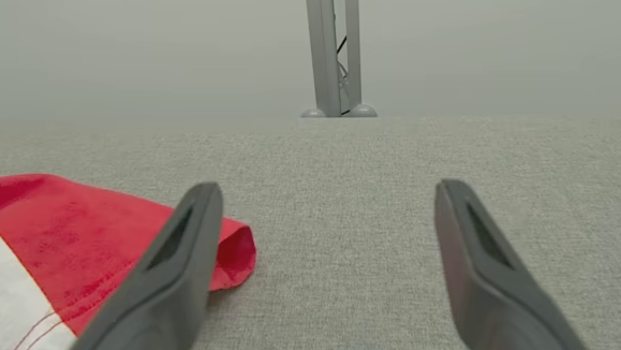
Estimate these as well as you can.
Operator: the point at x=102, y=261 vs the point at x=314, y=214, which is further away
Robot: point at x=314, y=214
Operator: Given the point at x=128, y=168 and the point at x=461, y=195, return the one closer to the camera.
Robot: point at x=461, y=195
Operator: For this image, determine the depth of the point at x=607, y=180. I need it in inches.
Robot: 13.5
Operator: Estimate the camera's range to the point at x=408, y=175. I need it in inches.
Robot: 14.2
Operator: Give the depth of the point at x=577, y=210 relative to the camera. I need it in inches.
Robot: 12.4
